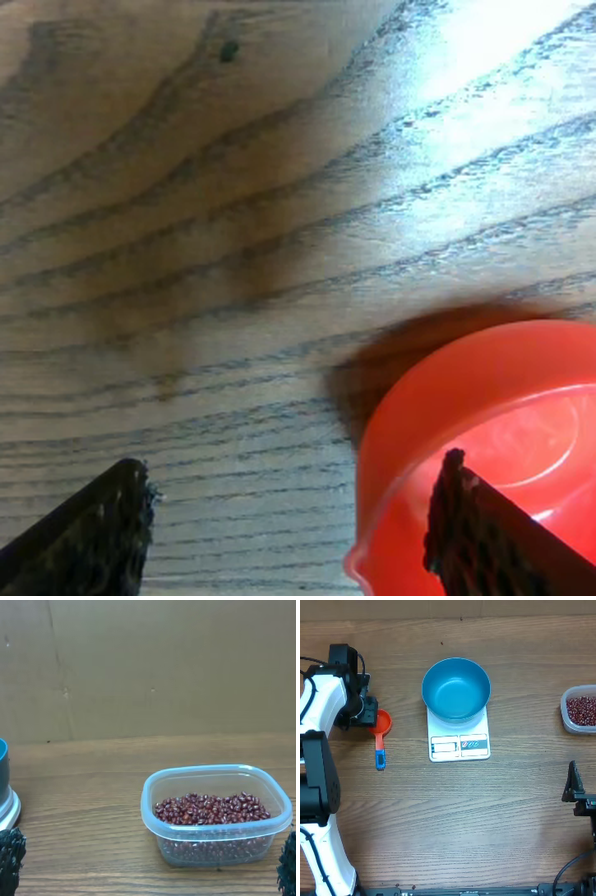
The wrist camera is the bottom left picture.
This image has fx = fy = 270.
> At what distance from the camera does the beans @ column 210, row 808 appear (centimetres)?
32.2 cm
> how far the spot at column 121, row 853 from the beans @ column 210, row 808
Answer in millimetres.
120 mm
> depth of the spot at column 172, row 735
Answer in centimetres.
63.0 cm
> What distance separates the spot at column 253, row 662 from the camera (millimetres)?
556 mm
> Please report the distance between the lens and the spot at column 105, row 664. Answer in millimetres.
562 mm
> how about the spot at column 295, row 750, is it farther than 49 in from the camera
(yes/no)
No
